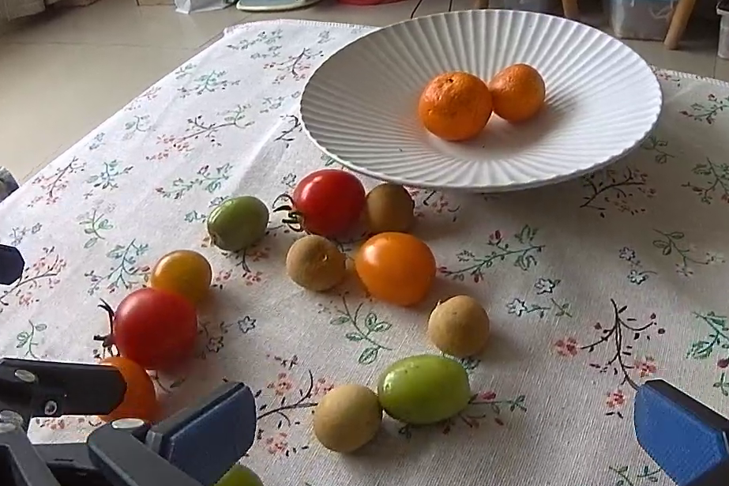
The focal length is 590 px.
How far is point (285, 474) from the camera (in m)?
0.212
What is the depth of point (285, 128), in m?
0.379
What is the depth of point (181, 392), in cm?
24.0
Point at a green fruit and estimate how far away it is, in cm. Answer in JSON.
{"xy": [424, 389], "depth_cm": 21.2}
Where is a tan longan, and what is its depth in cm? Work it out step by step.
Position in the image: (347, 418)
Opposite edges: (313, 412), (380, 425)
Span in the image = √((380 - 313)² + (425 - 412)²) = 68 px
Real span ≈ 2.6 cm
Distance = focal length × real span / span in the image = 590 × 2.6 / 68 = 22.6 cm
